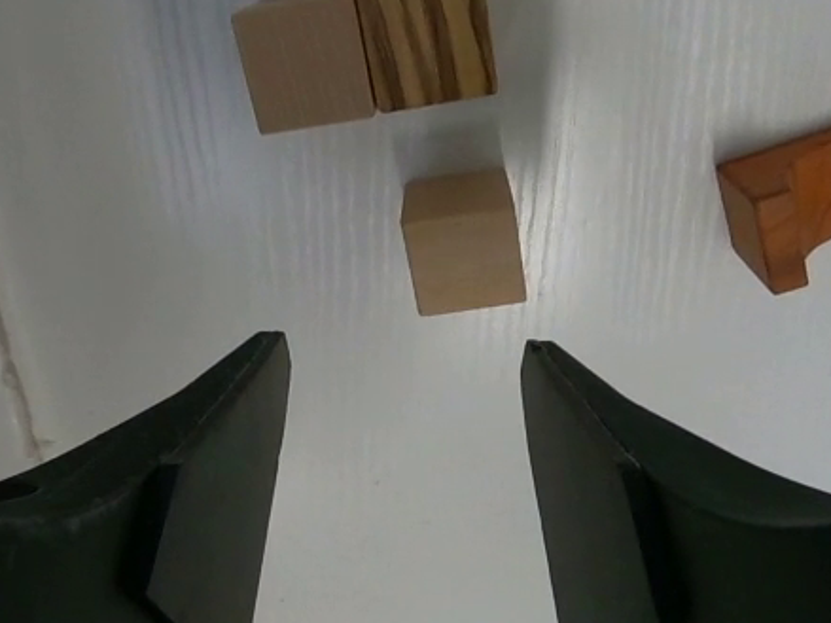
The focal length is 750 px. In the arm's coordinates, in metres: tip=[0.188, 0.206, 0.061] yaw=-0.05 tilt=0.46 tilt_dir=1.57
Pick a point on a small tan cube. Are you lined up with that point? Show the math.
Small tan cube: at (462, 239)
Where the gripper would land: (403, 264)
Error right in the picture ~ 0.015 m
Error up in the picture ~ 0.007 m
Picture right, in the arm's axes = (cos(yaw), sin(yaw)) = (cos(-0.05), sin(-0.05)) = (0.999, -0.050)
Picture up, in the arm's axes = (-sin(yaw), cos(yaw)) = (0.050, 0.999)
Move = error right * picture right + error up * picture up = 0.015 * (0.999, -0.050) + 0.007 * (0.050, 0.999) = (0.015, 0.006) m
Goal = tip + move = (0.188, 0.206) + (0.015, 0.006) = (0.203, 0.212) m
Distance to move = sqrt(0.015**2 + 0.006**2) = 0.016 m
Lined up (within 0.02 m)? 0.016 < 0.02, so yes
